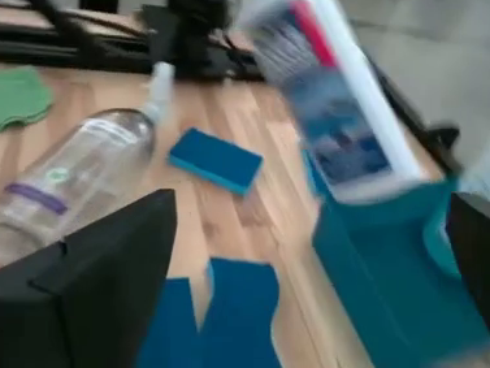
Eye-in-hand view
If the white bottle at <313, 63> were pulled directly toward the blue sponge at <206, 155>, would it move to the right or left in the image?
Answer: left
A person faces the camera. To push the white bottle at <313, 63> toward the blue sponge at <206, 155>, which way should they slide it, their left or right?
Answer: right
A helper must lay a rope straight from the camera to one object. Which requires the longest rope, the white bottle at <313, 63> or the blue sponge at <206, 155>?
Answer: the blue sponge
